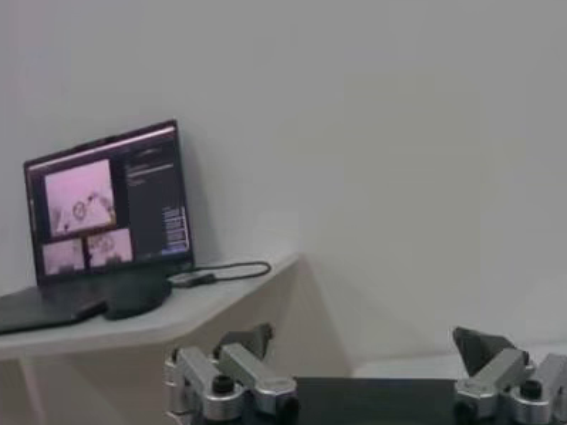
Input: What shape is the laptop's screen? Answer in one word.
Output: Rectangular
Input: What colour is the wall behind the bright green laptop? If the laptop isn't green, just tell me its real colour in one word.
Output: Black
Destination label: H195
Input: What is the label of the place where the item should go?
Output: The item should go to the place labelled H195.
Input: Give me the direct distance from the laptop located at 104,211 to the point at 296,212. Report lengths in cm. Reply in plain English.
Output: I'd say 38 cm.
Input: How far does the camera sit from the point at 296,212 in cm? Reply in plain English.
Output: The point at 296,212 sits about 80 cm away.
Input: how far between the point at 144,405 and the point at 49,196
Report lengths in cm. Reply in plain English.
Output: Roughly 46 cm.
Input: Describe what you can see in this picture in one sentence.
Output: An open laptop with its screen on sits on a white surface with a dark cable beside it, in front of a plain pale wall, with metal gripper parts at the bottom of the view.
